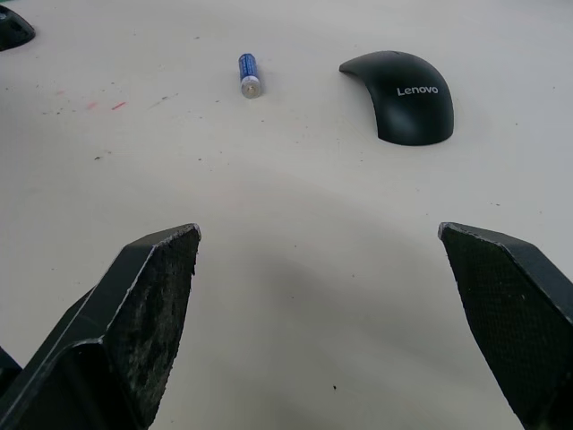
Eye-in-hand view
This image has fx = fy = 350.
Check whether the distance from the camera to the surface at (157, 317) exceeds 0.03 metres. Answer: Yes.
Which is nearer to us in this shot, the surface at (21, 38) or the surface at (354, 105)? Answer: surface at (354, 105)
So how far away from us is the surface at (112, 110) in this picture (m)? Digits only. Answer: 0.237
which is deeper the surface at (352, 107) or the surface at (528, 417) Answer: surface at (352, 107)
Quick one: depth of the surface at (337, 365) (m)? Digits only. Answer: 0.111
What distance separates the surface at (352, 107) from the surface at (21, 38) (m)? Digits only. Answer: 0.298
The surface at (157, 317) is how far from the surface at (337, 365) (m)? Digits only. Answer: 0.065
